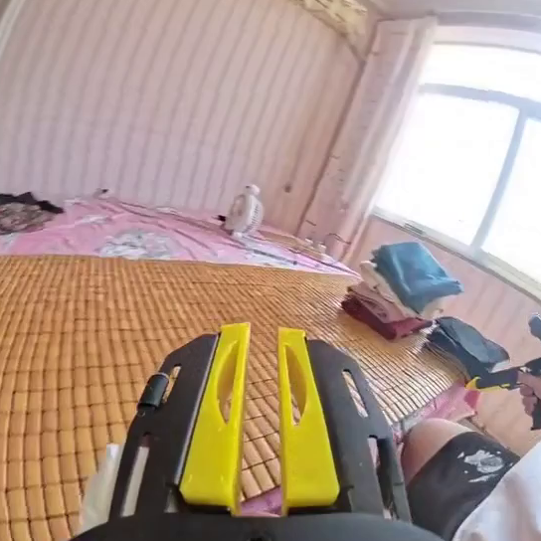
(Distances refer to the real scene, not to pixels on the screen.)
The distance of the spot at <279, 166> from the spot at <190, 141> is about 0.76m.
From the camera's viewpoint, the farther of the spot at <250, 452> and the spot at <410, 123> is the spot at <410, 123>.
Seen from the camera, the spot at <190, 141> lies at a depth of 1.85m.
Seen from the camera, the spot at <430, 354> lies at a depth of 0.86m.
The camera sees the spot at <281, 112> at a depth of 2.08m.
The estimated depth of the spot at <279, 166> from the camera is 2.28m.
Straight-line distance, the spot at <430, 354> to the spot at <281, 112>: 2.02m.
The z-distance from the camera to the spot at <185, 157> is 1.88m.
